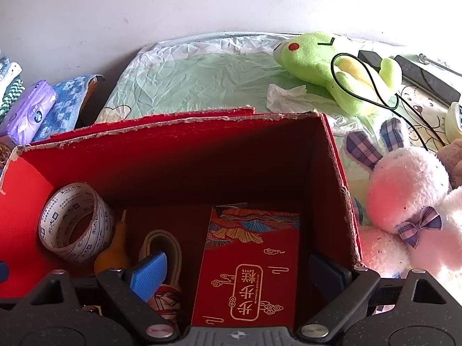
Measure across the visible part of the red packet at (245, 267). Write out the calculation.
Physical size ≈ 8.4 cm
Edge pixels: (201, 265), (296, 271)
Size in the image = √((296 - 201)² + (271 - 265)²) = 95 px
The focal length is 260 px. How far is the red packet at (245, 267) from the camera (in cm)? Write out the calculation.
Distance from the camera = focal length · physical size / size in the image = 260 · 8.4 / 95 = 23.0 cm
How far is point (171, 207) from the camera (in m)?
0.302
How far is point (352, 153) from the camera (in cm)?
25.4
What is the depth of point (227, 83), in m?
0.437
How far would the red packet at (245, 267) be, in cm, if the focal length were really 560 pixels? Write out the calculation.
Distance from the camera = focal length · physical size / size in the image = 560 · 8.4 / 95 = 49.5 cm
